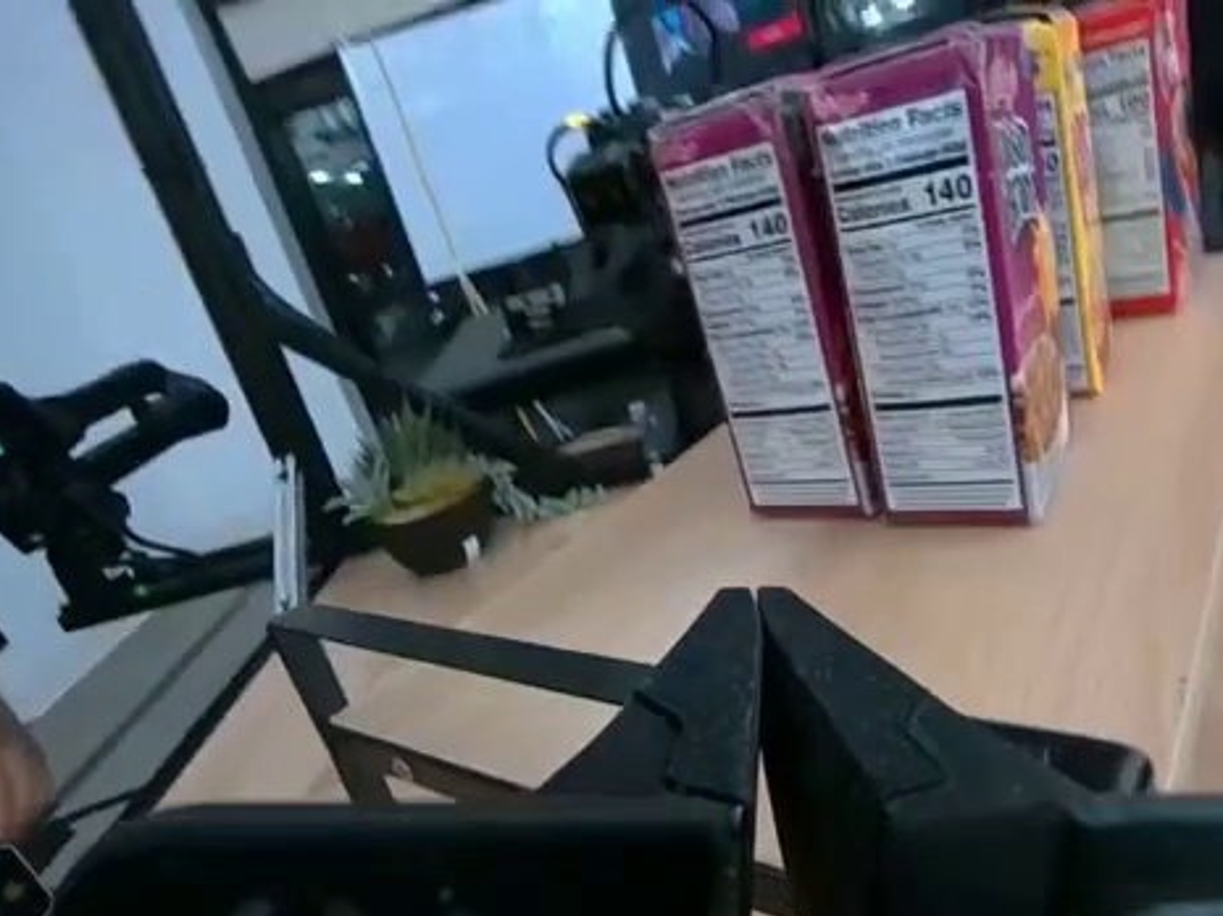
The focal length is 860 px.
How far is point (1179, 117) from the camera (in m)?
0.354
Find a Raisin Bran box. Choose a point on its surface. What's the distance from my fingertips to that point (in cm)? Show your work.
Where the fingertips would meet: at (768, 619), depth ≈ 10.9 cm
Raisin Bran box: at (732, 156), depth ≈ 22.5 cm
Ahead = object depth - fingertip depth = 22.5 - 10.9 = 11.6 cm
Right of the fingertips ≈ 0.2 cm
Down from the fingertips ≈ -10.2 cm
Distance = sqrt(ahead^2 + right^2 + down^2) = sqrt(11.6^2 + 0.2^2 + (-10.2)^2) = 15.4 cm
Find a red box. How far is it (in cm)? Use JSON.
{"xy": [1129, 43], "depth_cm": 32.0}
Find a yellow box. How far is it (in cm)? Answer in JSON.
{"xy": [1061, 82], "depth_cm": 25.6}
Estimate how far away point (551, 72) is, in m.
2.923
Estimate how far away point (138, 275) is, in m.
2.129
